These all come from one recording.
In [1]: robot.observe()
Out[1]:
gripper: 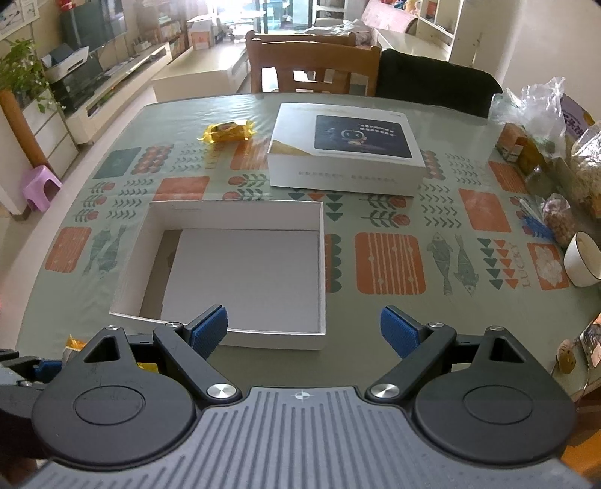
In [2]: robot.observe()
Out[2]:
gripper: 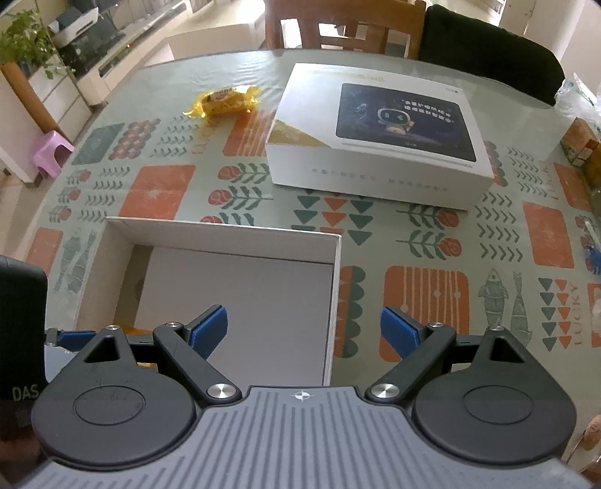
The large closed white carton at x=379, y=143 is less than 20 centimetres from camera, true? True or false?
false
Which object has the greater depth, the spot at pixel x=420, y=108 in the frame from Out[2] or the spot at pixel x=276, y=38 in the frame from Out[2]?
spot at pixel x=276, y=38 in the frame from Out[2]
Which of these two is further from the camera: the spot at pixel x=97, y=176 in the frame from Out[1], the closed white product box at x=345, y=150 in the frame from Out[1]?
spot at pixel x=97, y=176 in the frame from Out[1]
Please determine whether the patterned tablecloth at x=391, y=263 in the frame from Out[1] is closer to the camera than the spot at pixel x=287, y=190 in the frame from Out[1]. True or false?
true
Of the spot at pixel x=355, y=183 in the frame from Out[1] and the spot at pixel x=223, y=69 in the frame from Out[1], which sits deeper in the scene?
spot at pixel x=223, y=69 in the frame from Out[1]
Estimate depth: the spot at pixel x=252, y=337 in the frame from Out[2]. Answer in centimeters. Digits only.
25.2
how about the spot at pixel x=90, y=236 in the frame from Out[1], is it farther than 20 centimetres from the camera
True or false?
true
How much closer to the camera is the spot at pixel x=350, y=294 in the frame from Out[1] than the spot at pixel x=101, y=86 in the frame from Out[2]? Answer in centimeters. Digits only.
124.8
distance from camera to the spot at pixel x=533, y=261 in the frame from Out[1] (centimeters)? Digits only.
38.7
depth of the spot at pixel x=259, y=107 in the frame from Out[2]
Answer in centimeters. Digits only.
40.5
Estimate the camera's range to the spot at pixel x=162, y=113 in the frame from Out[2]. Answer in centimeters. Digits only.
42.2
